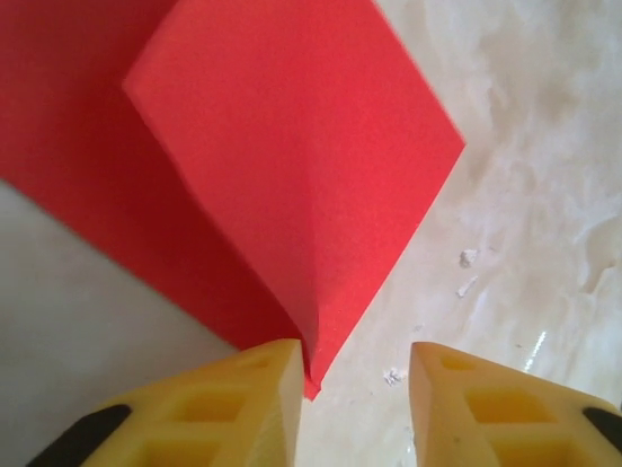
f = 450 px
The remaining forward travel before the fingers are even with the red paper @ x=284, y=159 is 3.4 cm.
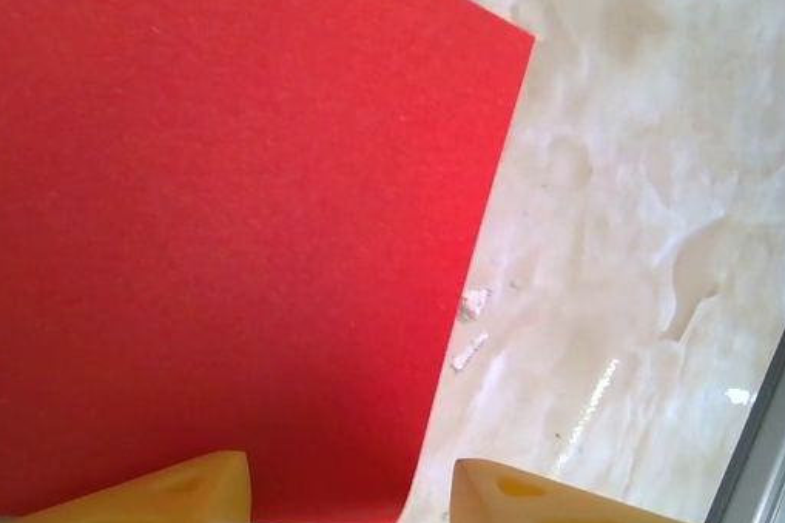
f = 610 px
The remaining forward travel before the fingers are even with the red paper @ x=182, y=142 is 1.4 cm.
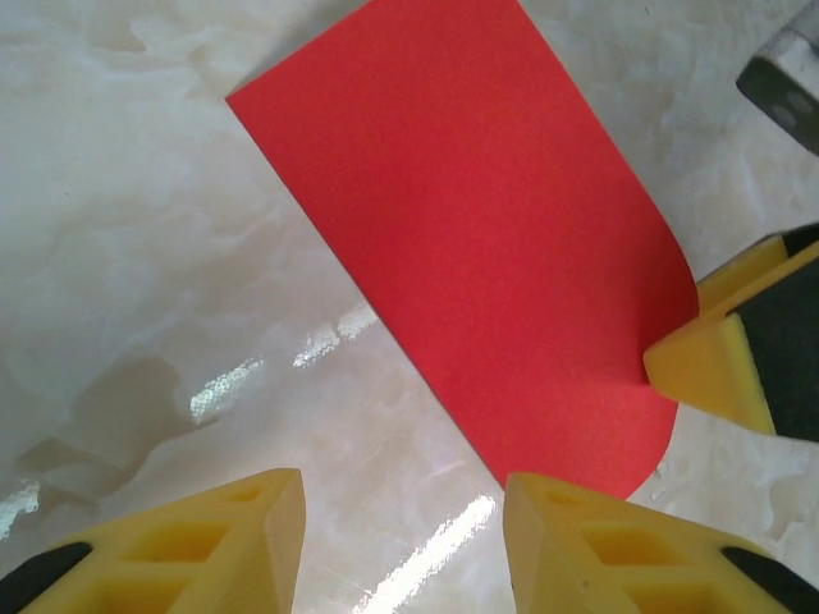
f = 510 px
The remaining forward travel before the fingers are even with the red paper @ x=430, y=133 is 11.4 cm.
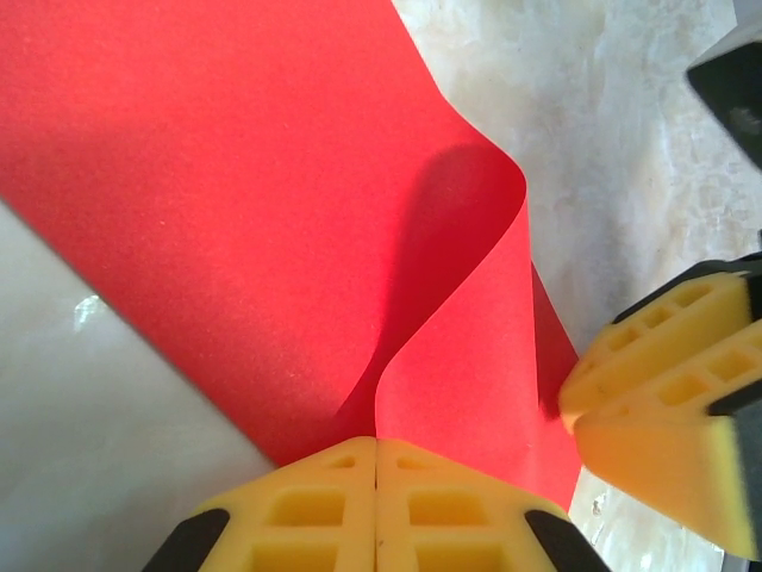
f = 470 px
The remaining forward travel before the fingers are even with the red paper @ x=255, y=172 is 1.8 cm.
